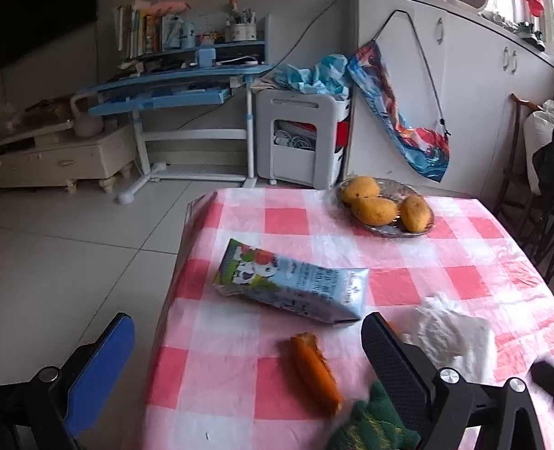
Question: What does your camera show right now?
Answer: A table with a pink and white checked cover holds several items, including a carrot and a basket of potatoes, in a room with a desk and white cupboards behind it.

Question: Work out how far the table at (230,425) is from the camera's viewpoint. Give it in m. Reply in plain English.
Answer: Looks like 0.158m.

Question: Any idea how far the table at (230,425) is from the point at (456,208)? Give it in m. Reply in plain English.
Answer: approx 0.462m

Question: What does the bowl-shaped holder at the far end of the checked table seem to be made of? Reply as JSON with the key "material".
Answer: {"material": "metal"}

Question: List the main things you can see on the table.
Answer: Carrot, potatoes in a basket, colourful box, green vegetable, crumpled white material

